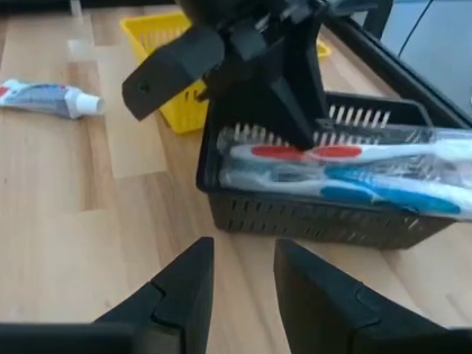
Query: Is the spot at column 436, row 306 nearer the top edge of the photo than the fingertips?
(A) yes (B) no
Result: (B)
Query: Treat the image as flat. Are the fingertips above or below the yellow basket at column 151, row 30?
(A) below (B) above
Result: (A)
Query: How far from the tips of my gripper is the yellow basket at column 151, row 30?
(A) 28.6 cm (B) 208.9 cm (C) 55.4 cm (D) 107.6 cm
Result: (A)
